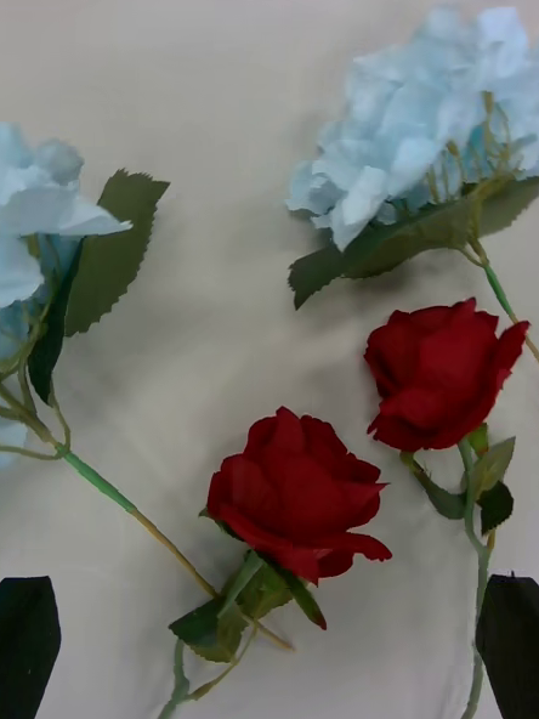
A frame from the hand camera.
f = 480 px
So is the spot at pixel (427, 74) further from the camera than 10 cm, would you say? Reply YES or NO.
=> YES.
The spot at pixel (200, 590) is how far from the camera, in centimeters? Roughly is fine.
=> Somewhere near 25 cm.
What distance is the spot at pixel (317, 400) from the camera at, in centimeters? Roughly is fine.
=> It's roughly 27 cm from the lens.
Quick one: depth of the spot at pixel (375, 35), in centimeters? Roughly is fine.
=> The camera is 27 cm from the spot at pixel (375, 35).
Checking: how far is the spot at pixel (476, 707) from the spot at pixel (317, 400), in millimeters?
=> About 215 mm apart.
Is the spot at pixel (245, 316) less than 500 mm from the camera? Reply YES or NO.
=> YES.
